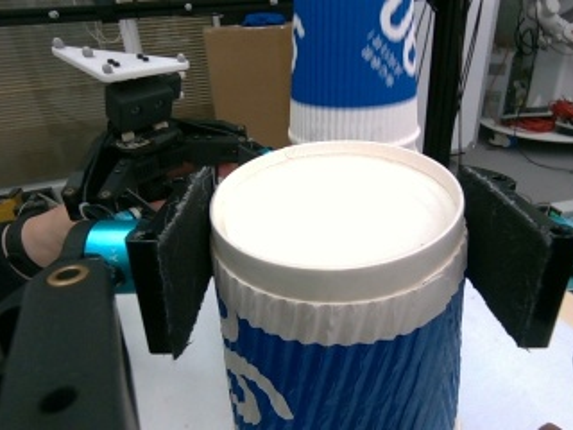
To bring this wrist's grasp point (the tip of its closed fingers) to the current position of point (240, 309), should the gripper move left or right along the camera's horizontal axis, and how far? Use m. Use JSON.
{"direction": "left", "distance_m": 0.024}

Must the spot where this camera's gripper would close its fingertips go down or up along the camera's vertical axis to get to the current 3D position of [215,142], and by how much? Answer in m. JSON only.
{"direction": "up", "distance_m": 0.064}

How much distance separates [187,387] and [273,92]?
1656mm

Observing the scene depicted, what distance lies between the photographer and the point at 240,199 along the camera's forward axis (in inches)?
3.95

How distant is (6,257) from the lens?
328 mm

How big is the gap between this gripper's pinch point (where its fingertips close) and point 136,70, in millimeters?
207

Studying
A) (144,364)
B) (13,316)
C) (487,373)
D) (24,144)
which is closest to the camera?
(13,316)

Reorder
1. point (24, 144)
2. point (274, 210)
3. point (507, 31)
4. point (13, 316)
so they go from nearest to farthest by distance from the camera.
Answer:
point (13, 316) < point (274, 210) < point (24, 144) < point (507, 31)

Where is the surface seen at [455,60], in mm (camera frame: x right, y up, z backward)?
(571, 523, -1281)

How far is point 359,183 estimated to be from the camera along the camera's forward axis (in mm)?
105

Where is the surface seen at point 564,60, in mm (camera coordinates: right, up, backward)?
(1867, 1039, -2504)

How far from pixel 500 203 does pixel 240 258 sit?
60 mm

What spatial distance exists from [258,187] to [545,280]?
0.227 ft

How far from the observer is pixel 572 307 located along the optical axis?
46.1 cm

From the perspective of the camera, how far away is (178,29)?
2067 millimetres

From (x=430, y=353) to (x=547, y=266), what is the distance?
30 millimetres

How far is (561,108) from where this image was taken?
2.545 meters

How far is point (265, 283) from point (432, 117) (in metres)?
1.459

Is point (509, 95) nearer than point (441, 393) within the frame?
No

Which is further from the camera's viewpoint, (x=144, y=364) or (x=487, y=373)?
(x=144, y=364)

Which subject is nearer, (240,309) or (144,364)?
(240,309)

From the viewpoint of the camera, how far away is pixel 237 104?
6.194 ft

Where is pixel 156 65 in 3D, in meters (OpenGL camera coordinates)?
(-0.087, 0.100, -0.264)

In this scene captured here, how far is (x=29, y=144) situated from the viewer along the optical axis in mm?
2337

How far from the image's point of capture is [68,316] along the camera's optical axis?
0.062 metres

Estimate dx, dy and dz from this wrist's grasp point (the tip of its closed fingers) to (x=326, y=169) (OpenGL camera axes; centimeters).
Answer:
(-0.2, 2.2, -0.4)

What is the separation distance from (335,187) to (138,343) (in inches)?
17.29
